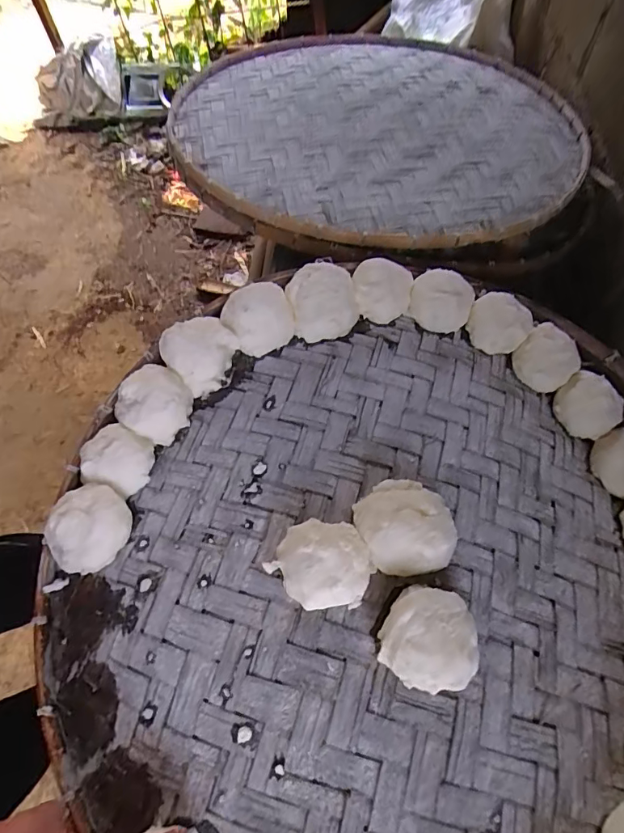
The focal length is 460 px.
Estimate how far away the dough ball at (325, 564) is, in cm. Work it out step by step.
Edge pixels: (262, 567), (376, 568)
Real size ≈ 10.6 cm
Size in pixels = √((376 − 262)² + (568 − 567)²) = 114 px
Distance from the camera = focal length × real size / size in pixels = 460 × 10.6 / 114 = 42.8 cm
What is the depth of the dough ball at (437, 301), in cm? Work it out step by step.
Edge pixels: (409, 300), (474, 300)
Real size ≈ 8.3 cm
Size in pixels = 474 − 409 = 65 px
Distance from the camera = focal length × real size / size in pixels = 460 × 8.3 / 65 = 58.7 cm
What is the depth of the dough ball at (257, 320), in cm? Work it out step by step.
Edge pixels: (243, 286), (272, 351)
Real size ≈ 8.7 cm
Size in pixels = √((272 − 243)² + (351 − 286)²) = 71 px
Distance from the camera = focal length × real size / size in pixels = 460 × 8.7 / 71 = 56.4 cm
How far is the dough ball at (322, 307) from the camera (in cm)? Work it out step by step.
Edge pixels: (315, 261), (333, 340)
Real size ≈ 10.1 cm
Size in pixels = √((333 − 315)² + (340 − 261)²) = 81 px
Distance from the camera = focal length × real size / size in pixels = 460 × 10.1 / 81 = 57.4 cm
